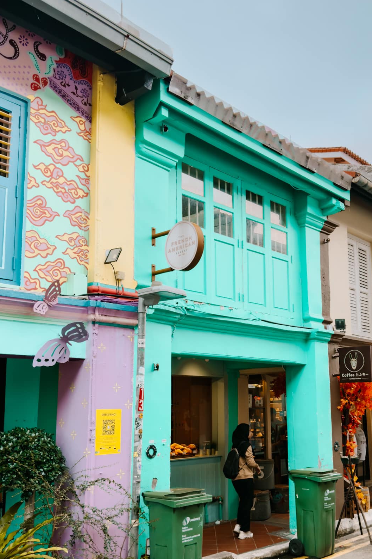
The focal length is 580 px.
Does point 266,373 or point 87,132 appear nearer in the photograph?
point 87,132

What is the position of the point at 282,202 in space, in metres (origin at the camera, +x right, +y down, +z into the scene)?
(1.72, -1.38, 10.50)

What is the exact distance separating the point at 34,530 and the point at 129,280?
2.99 metres

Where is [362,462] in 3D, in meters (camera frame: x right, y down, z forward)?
(4.24, 4.39, 14.14)

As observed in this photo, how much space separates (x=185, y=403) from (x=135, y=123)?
18.1ft

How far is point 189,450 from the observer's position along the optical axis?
10623mm

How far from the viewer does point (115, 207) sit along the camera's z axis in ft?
23.9

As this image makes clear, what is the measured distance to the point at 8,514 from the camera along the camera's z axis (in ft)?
19.7

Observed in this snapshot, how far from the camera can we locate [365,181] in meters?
12.0

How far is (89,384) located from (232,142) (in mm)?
4348

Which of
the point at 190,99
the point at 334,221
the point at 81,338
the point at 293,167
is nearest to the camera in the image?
the point at 81,338

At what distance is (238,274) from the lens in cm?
921

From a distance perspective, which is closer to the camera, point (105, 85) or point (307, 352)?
point (105, 85)

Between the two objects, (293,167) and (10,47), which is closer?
(10,47)

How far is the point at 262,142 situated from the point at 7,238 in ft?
14.9

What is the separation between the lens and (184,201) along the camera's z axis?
8.63m

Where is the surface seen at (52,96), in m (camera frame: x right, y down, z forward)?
(-1.60, -2.21, 7.01)

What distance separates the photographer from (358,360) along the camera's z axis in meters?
10.6

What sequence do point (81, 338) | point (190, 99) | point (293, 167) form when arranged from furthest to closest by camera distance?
point (293, 167) > point (190, 99) > point (81, 338)

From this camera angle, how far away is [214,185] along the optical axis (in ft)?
30.1

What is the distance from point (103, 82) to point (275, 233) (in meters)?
4.23

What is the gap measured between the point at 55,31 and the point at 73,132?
46.4 inches

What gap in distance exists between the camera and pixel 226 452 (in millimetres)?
11207
